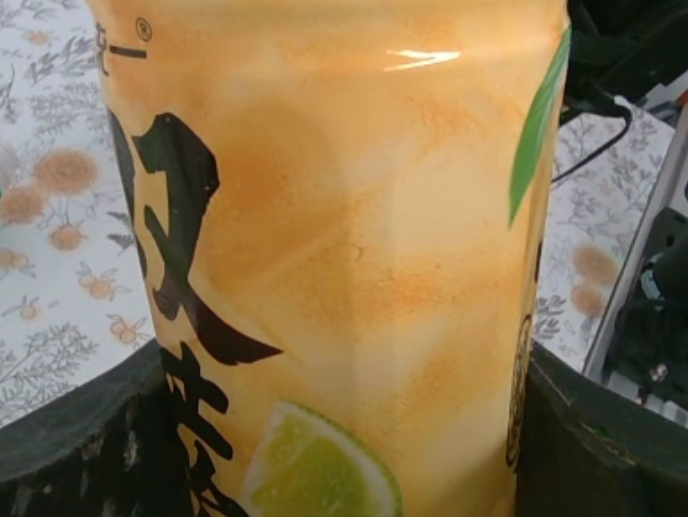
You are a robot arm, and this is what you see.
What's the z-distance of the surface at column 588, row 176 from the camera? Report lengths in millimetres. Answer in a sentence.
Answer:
The surface at column 588, row 176 is at a depth of 636 mm.
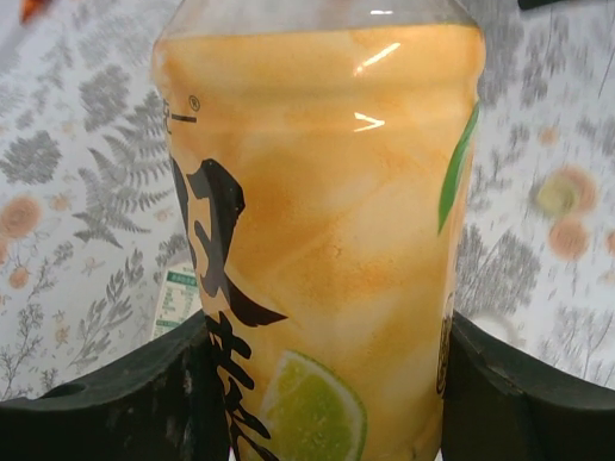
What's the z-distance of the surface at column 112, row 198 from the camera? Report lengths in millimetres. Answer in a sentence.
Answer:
The surface at column 112, row 198 is at a depth of 431 mm.
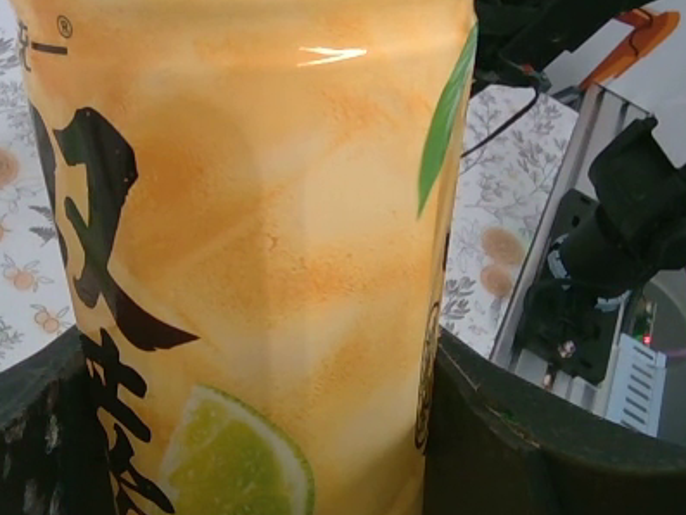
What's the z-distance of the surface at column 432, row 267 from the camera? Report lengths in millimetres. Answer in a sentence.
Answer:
The surface at column 432, row 267 is at a depth of 91 mm.
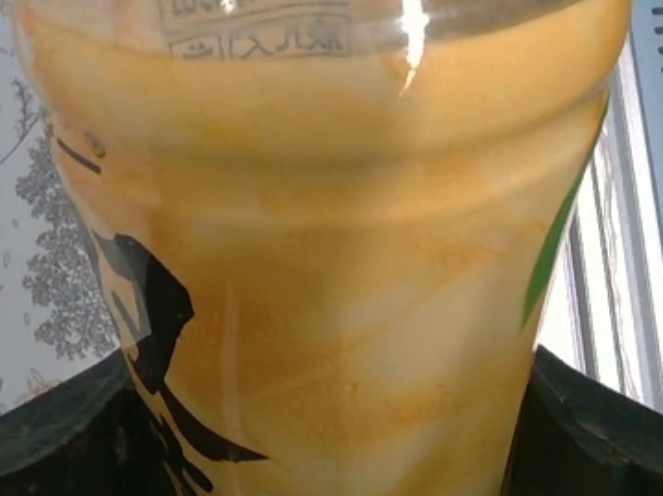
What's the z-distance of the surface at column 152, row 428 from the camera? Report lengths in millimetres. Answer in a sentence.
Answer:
The surface at column 152, row 428 is at a depth of 103 mm.
